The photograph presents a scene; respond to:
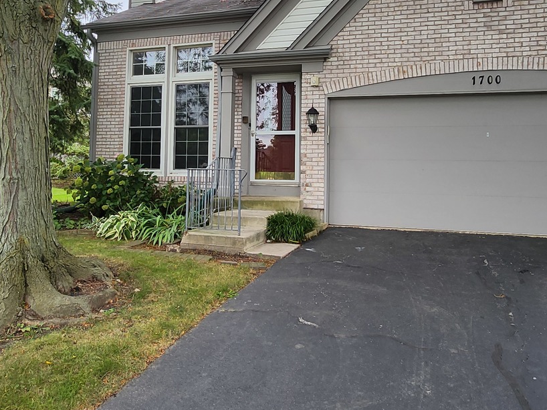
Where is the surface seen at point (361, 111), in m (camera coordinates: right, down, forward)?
(1.56, -1.71, 7.91)

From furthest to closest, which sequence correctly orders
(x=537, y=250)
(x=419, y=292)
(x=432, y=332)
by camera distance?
(x=537, y=250) → (x=419, y=292) → (x=432, y=332)

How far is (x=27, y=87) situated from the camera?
4.02m

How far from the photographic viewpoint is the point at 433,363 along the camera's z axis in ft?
11.1

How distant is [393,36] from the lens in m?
7.52

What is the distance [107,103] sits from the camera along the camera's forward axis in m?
10.3

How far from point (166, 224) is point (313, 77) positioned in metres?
3.72

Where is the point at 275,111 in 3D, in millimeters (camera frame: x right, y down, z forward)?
(34, -1865, 8556)

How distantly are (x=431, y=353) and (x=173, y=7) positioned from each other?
10.2 metres

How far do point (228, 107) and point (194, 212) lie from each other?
251 cm

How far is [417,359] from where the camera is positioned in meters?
3.43

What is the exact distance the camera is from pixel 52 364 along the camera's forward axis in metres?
3.12

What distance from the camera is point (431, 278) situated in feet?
17.3

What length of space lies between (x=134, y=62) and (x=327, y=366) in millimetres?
9083

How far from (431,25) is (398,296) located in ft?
16.3

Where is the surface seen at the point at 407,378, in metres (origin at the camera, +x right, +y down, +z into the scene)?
(0.87, 1.12, 3.17)

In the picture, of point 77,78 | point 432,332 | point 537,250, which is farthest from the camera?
point 77,78

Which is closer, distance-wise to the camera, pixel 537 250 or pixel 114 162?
pixel 537 250

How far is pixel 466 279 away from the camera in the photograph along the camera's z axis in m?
5.28

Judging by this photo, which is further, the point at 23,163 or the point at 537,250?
the point at 537,250

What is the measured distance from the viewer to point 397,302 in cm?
454

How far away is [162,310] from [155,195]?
5086 mm
